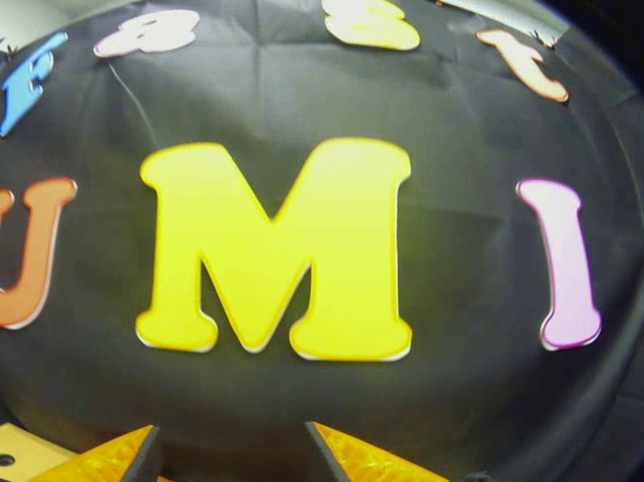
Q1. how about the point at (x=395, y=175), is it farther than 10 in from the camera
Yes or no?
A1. yes

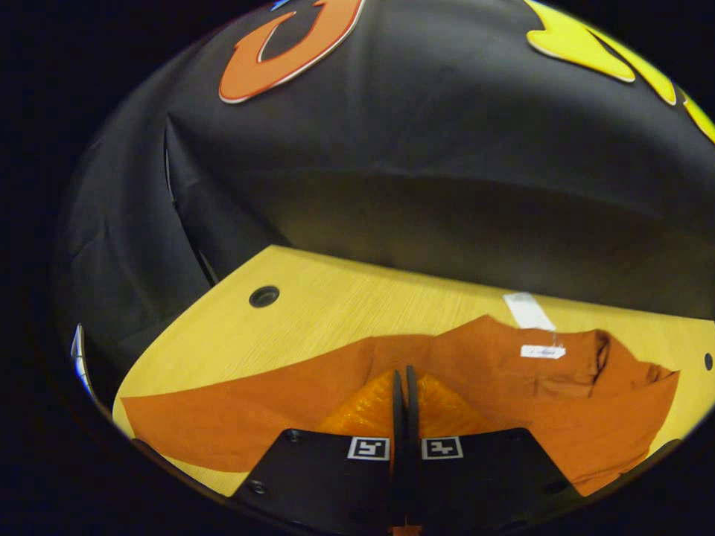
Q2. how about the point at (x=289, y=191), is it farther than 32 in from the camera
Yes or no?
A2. no

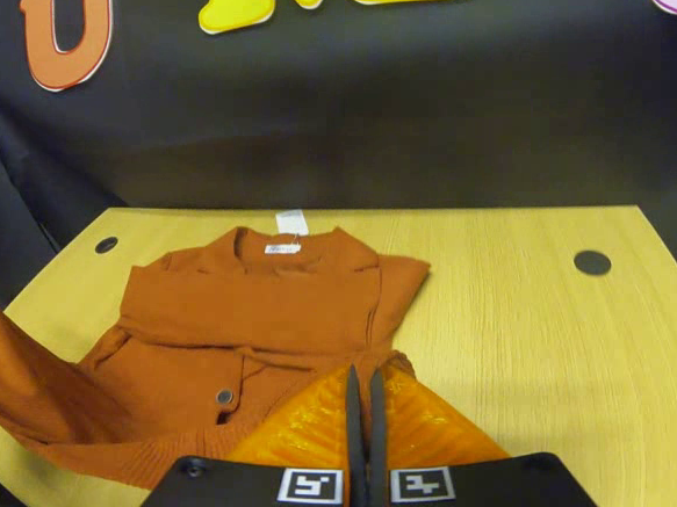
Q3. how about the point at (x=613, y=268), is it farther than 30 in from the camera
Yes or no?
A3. no

